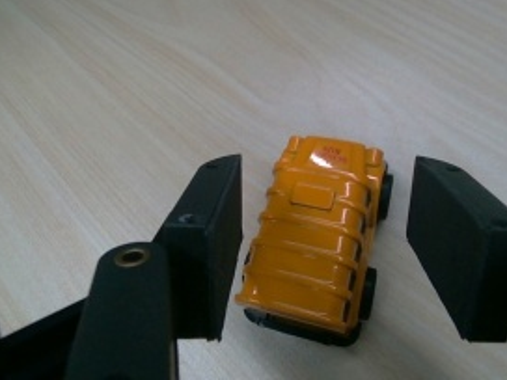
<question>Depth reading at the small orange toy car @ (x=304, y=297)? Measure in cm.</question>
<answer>11.5 cm</answer>
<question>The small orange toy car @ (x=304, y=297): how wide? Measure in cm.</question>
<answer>2.9 cm</answer>
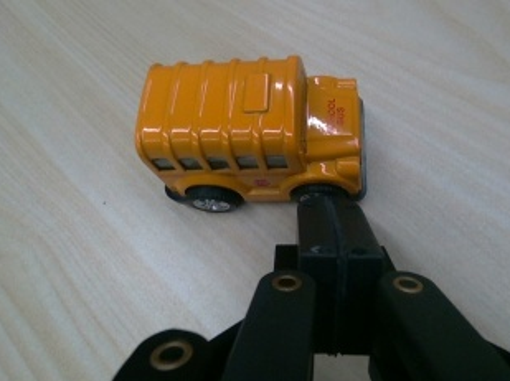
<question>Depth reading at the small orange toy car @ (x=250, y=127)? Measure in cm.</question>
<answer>9.1 cm</answer>
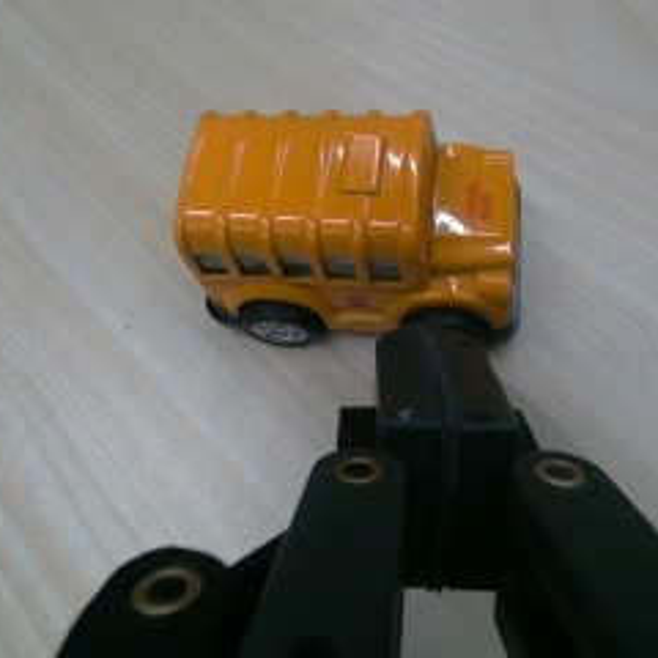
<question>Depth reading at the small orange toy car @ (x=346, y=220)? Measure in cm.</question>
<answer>10.1 cm</answer>
